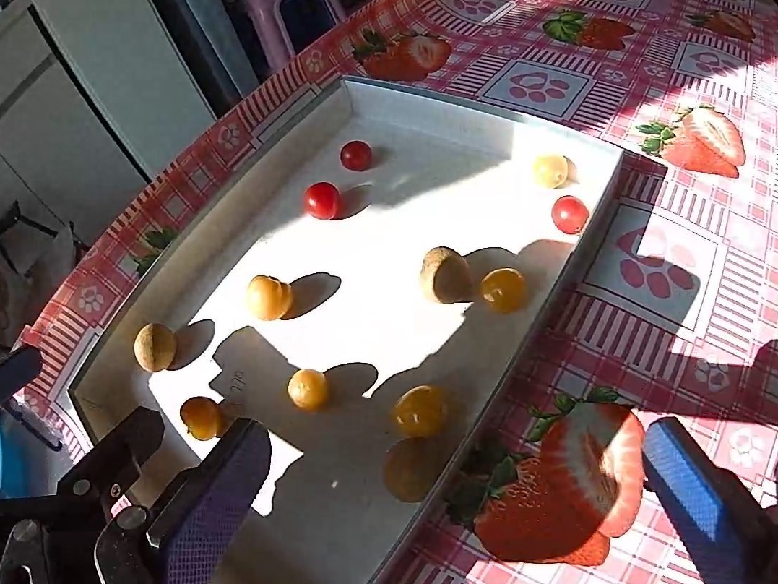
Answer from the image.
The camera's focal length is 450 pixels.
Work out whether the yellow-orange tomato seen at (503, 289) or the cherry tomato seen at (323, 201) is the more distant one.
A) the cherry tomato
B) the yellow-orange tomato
A) the cherry tomato
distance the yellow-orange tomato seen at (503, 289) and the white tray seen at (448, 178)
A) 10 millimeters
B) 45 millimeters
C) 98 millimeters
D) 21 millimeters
C) 98 millimeters
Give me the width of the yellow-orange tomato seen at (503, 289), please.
21 millimeters.
